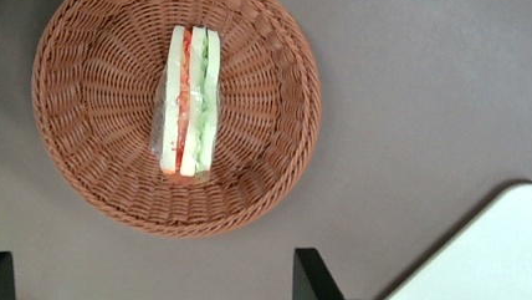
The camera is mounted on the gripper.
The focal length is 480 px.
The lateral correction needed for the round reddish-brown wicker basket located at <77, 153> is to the left.
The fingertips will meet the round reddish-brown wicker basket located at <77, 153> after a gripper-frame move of 0.139 m to the left, 0.071 m down and 0.363 m forward.
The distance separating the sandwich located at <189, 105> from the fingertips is 0.285 m.
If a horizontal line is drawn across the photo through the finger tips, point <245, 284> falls below it.
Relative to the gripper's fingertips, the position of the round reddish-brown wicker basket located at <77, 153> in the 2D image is higher.
